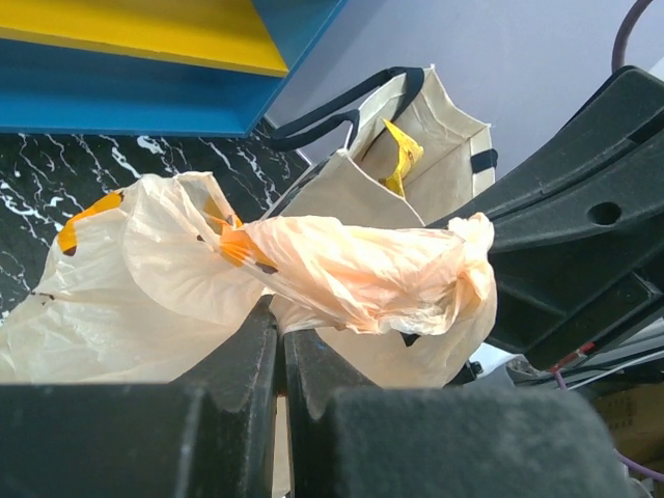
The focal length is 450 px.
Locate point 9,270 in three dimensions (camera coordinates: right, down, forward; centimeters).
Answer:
(-31.3, 2.1, 40.4)

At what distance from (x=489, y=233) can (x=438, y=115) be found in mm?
517

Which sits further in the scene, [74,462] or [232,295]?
[232,295]

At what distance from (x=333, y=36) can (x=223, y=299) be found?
2.250 ft

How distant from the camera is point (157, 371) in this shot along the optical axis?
4.94 inches

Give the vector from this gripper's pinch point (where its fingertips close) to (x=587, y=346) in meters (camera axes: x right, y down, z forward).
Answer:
(0.114, 0.018, 0.030)

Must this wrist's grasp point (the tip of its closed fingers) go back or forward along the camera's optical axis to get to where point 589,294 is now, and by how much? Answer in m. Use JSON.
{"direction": "forward", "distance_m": 0.021}

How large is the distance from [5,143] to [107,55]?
0.210 meters

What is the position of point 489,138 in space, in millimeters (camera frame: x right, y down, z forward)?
(208, -148, 623)

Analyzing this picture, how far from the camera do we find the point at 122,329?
0.129 metres

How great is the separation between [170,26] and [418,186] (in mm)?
393

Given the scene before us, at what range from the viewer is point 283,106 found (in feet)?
2.697

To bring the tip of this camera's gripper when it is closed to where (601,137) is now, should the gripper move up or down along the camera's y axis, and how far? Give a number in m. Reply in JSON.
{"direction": "up", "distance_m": 0.057}

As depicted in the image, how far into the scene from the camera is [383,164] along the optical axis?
1.723 ft

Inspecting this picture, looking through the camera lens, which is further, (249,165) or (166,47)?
(249,165)

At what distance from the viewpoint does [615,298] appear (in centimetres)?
16.8

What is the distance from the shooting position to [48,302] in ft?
0.434

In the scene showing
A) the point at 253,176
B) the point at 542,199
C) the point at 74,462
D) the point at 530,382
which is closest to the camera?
the point at 74,462

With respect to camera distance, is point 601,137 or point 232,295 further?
point 601,137

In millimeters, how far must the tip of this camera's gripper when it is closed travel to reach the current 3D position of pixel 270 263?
39

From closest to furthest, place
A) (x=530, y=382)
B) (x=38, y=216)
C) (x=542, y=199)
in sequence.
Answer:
(x=542, y=199) < (x=38, y=216) < (x=530, y=382)

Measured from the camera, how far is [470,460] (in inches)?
1.23

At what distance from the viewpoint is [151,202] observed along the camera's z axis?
12.8 centimetres

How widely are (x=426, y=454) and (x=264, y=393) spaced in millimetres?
54

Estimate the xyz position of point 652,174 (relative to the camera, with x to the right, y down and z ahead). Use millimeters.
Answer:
(99, -23, 149)

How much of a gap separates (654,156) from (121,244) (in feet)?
0.551

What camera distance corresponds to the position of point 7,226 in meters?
0.421
